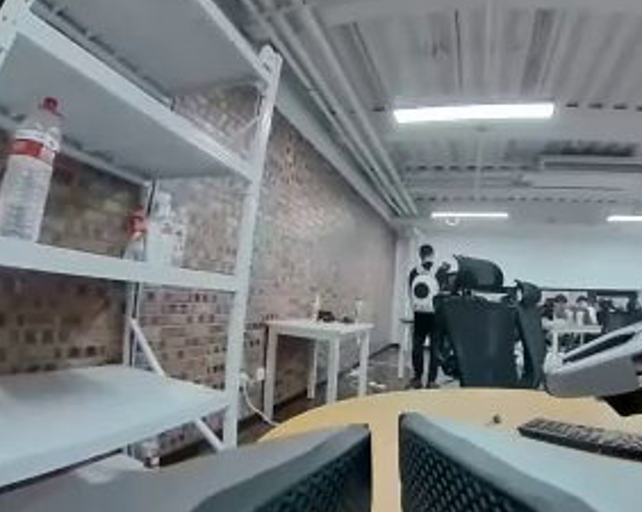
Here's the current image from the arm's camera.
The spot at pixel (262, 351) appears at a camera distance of 91.5 in.
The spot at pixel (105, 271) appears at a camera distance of 28.2 in.
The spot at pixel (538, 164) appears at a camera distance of 128.2 in.
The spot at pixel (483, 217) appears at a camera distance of 160.0 in.
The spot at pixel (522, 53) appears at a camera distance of 78.5 in.
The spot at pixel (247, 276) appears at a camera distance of 48.4 in.
